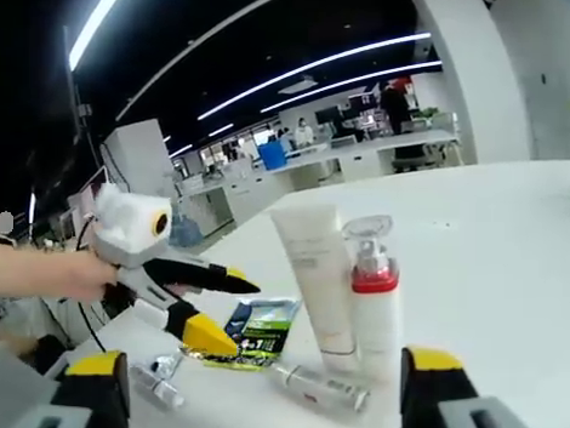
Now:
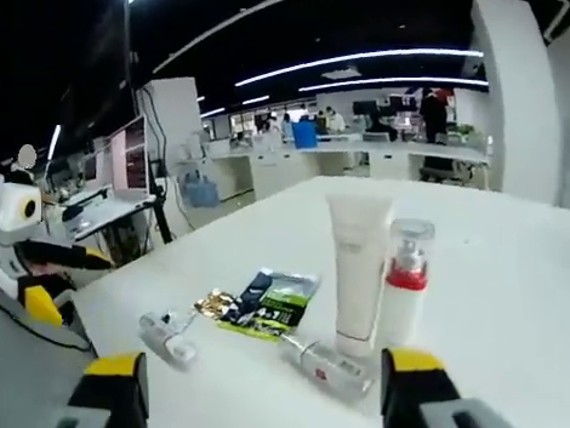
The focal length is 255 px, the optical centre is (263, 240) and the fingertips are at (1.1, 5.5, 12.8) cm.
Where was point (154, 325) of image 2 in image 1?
[142, 373]
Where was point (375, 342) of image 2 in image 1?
[361, 353]
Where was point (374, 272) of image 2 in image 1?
[338, 282]
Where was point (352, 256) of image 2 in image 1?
[311, 271]
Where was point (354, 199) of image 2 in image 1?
[298, 212]
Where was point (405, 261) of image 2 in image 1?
[368, 263]
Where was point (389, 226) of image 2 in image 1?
[341, 231]
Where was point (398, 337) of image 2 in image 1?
[380, 344]
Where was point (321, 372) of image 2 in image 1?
[310, 396]
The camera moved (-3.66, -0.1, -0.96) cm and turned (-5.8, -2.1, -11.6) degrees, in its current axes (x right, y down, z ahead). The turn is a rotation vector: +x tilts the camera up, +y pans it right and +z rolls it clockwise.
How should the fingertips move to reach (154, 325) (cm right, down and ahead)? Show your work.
Same point in image 1: (142, 373)
Lens distortion: too large to triangulate
Estimated depth ~ 32.3 cm
Right of the camera ~ -15.4 cm
Down from the camera ~ 12.1 cm
From the fingertips = (right, down, depth) - fingertips = (-15.4, 12.1, 32.3) - (1.1, 5.5, 12.8) = (-16.5, 6.6, 19.5) cm
Between the fingers? no
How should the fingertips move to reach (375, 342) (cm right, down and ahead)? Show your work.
Same point in image 1: (361, 353)
Lens distortion: too large to triangulate
Estimated depth ~ 23.2 cm
Right of the camera ~ 11.7 cm
Down from the camera ~ 10.7 cm
From the fingertips = (right, down, depth) - fingertips = (11.7, 10.7, 23.2) - (1.1, 5.5, 12.8) = (10.6, 5.2, 10.4) cm
Between the fingers? no
